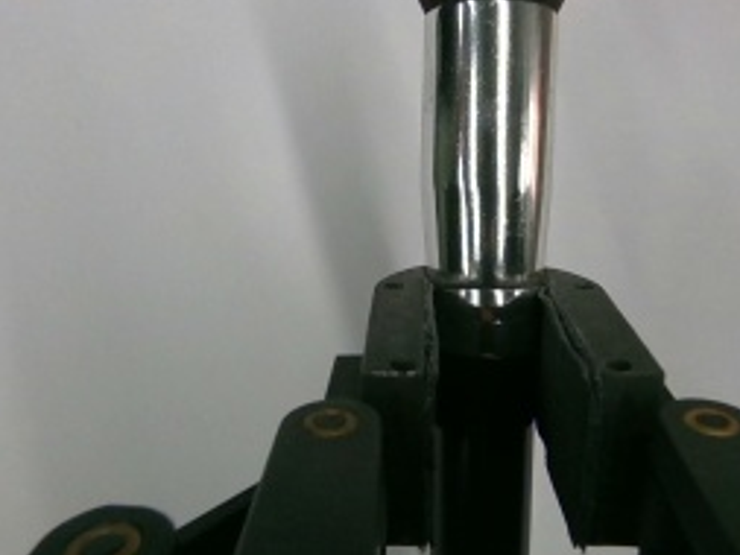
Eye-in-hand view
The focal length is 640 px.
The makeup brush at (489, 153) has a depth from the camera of 84 mm.
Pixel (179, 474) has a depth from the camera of 160 mm.
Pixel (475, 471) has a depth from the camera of 87 mm.
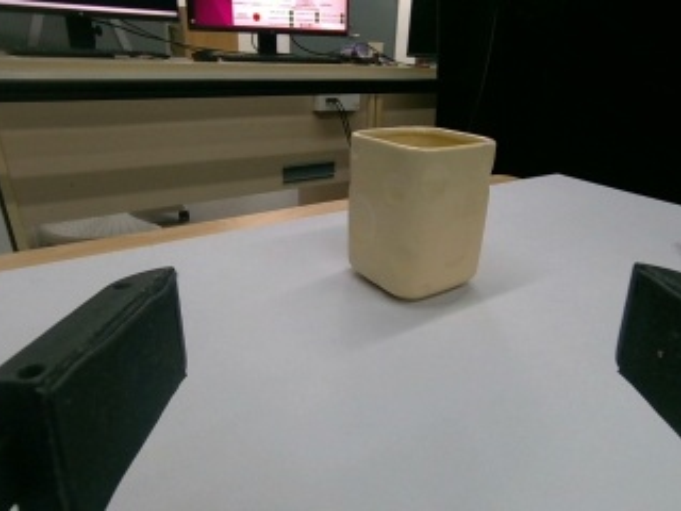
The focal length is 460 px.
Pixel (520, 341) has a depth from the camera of 287 mm.
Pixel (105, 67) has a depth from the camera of 1217 mm.
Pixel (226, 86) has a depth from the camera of 1121 mm.
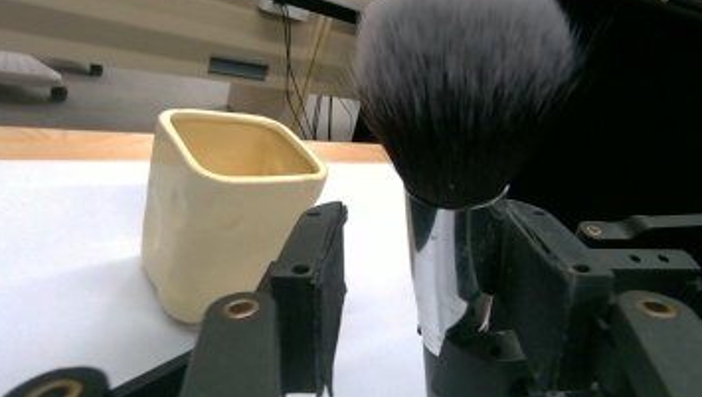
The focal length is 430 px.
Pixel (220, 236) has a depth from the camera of 231 mm.
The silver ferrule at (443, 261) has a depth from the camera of 90 mm.
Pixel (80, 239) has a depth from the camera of 299 mm.
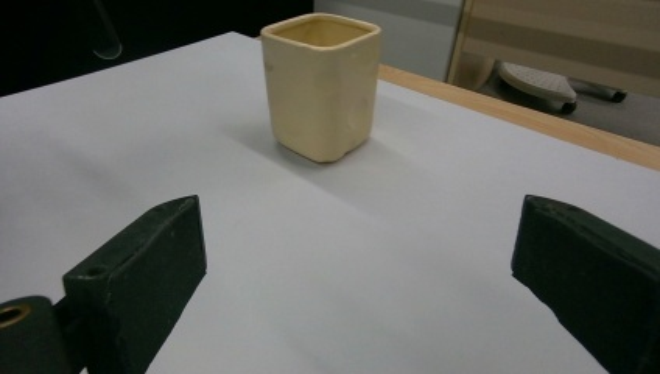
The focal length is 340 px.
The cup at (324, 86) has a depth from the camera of 261 mm.
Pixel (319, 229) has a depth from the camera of 258 mm.
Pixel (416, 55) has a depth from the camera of 1496 mm.
